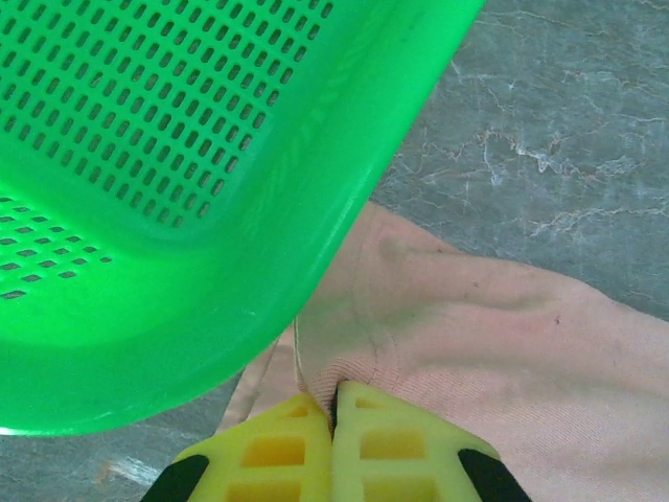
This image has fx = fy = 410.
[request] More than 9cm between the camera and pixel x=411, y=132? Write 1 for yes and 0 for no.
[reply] 1
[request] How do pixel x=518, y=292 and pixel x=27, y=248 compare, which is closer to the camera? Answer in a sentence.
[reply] I'd say pixel x=27, y=248.
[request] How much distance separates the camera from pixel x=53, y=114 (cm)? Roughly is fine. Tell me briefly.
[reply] Depth: 17cm.
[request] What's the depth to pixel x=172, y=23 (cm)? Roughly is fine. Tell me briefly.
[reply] 18cm, roughly.
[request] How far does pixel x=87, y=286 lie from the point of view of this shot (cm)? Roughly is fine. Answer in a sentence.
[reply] I'd say 14cm.
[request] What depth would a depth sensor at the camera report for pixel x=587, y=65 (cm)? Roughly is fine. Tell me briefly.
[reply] Roughly 20cm from the viewpoint.
